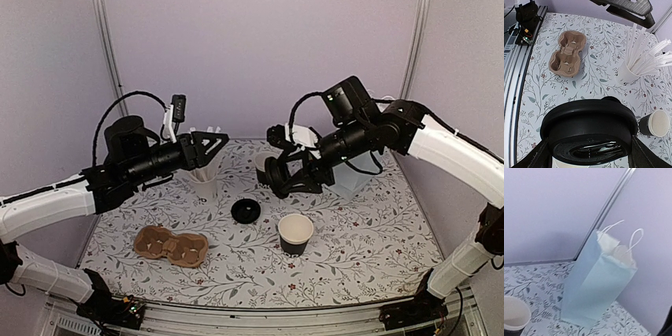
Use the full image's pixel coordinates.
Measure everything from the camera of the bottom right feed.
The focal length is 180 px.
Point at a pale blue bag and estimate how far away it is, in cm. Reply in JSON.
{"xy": [598, 279], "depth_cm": 47.9}
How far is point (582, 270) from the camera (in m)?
0.530
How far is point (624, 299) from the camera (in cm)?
86.2
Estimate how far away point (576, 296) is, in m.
0.502
